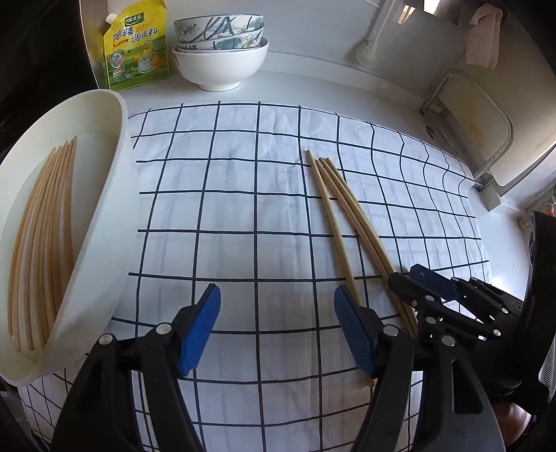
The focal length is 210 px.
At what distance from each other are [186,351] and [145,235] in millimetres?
126

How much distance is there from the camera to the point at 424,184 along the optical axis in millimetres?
242

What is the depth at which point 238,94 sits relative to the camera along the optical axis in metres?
0.258

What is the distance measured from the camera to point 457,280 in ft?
0.446

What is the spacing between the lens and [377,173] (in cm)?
22.9

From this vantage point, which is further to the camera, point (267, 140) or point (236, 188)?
point (267, 140)

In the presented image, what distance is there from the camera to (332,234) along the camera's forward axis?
0.185 metres

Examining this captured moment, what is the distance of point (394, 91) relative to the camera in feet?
1.077

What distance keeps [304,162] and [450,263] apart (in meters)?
0.218

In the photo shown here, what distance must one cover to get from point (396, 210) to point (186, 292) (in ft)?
0.729

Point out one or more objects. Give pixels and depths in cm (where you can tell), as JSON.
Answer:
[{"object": "yellow seasoning pouch", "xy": [136, 45]}, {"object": "metal rack", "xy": [480, 132]}, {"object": "pale counter", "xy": [313, 87], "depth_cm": 29.9}, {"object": "white oval tray", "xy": [115, 216], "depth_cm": 9.4}]

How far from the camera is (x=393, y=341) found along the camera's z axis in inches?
2.60

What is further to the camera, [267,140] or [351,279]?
[267,140]

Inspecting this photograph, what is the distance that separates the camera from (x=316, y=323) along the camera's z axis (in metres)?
0.152

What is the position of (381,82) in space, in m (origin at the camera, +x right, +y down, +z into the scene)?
(0.211, -0.305, 0.314)

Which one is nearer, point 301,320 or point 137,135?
point 301,320

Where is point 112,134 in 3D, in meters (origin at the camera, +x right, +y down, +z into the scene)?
(-0.180, -0.108, 0.161)
